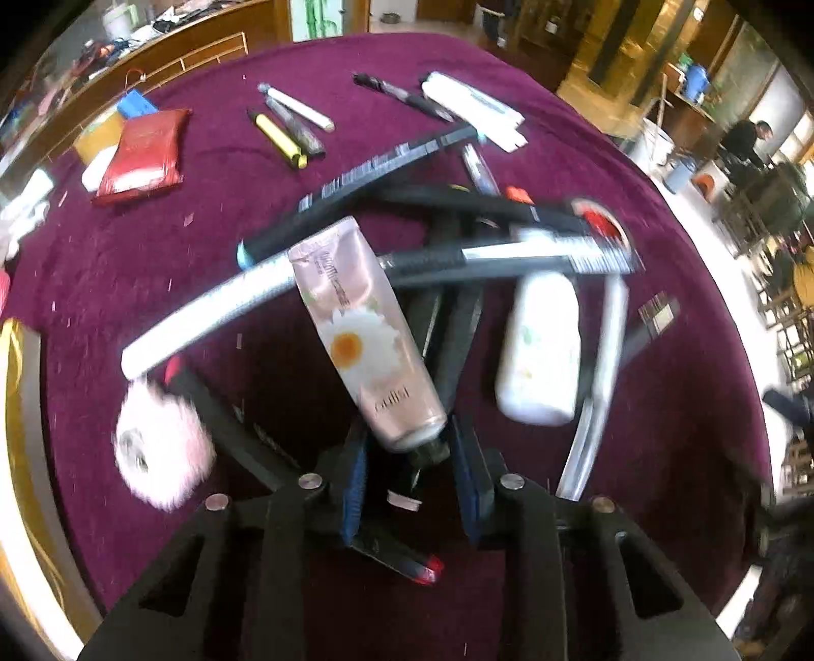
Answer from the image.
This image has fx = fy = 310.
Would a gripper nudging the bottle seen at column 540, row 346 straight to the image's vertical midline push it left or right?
Left.
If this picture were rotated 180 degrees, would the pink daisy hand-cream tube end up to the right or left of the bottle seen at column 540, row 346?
Right.
